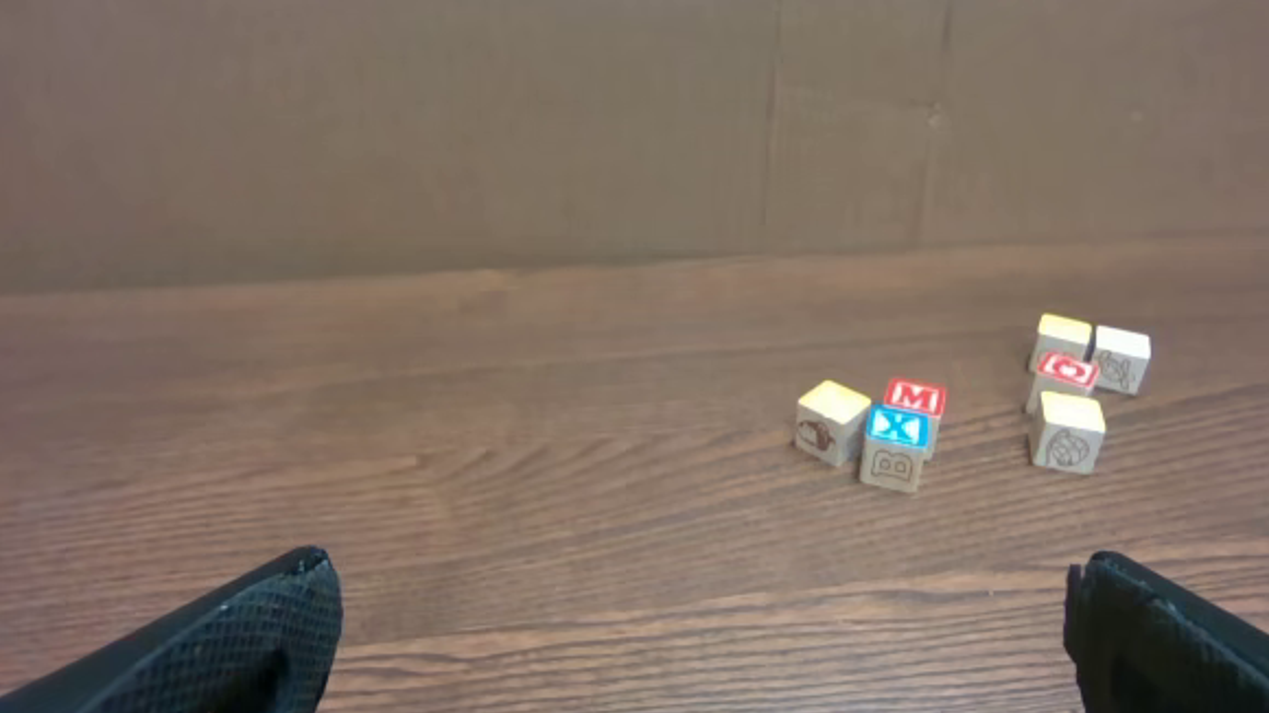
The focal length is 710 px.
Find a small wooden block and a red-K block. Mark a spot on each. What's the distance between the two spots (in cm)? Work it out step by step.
Small wooden block: pixel (1068, 425), depth ≈ 37.0 cm
Red-K block: pixel (911, 396), depth ≈ 39.1 cm
Difference across the image ≈ 7.8 cm
Depth difference = 39.1 - 37.0 = 2.1 cm
Straight-line distance = sqrt(difference across the image^2 + depth difference^2) = sqrt(7.8^2 + 2.1^2) = 8.1 cm
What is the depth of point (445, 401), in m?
0.435
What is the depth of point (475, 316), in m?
0.535
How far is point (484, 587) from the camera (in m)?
0.309
